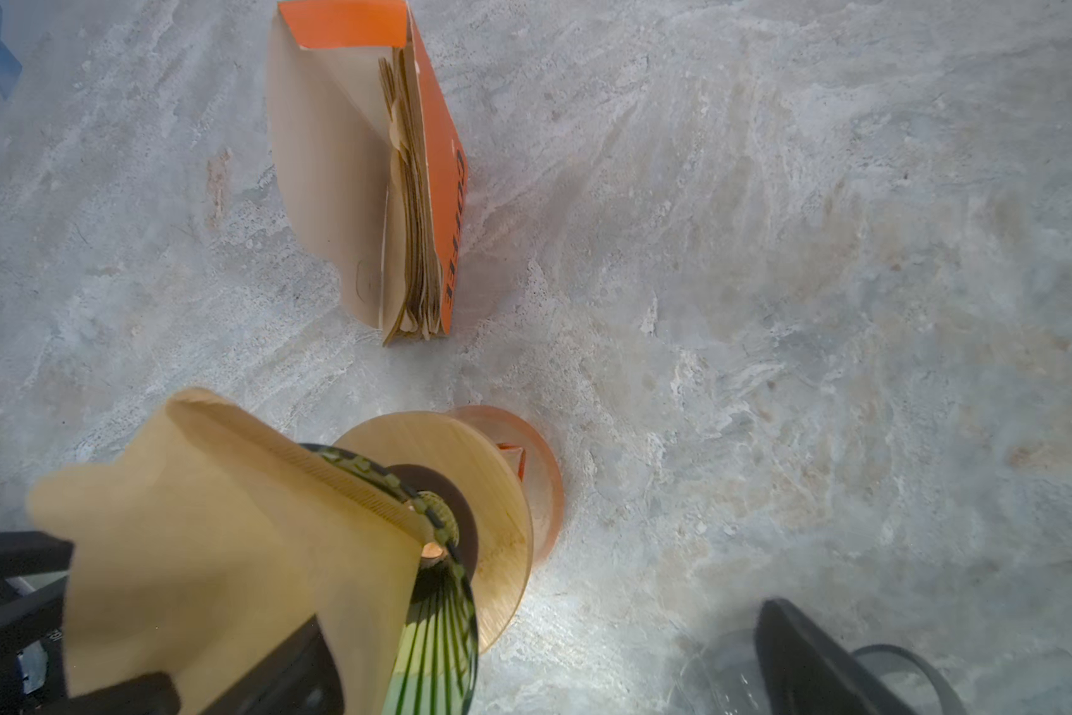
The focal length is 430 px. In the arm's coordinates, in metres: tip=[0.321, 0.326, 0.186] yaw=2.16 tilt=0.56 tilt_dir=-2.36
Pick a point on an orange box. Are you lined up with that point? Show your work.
Orange box: pixel (331, 38)
Going straight down, the gripper lands at: (588, 490)
Gap right in the image ~ -0.099 m
Gap up in the image ~ 0.190 m
Image right, in the arm's axes = (cos(yaw), sin(yaw)) = (cos(2.16), sin(2.16)) = (-0.556, 0.831)
Image up, in the arm's axes = (-sin(yaw), cos(yaw)) = (-0.831, -0.556)
Move = gap right * image right + gap up * image up = -0.099 * (-0.556, 0.831) + 0.190 * (-0.831, -0.556) = (-0.103, -0.188) m
Goal = tip + move = (0.321, 0.326) + (-0.103, -0.188) = (0.218, 0.138) m
Length of the move = sqrt((-0.103)**2 + (-0.188)**2) = 0.214 m
Lined up (within 0.02 m)? 0.214 >= 0.02, so no
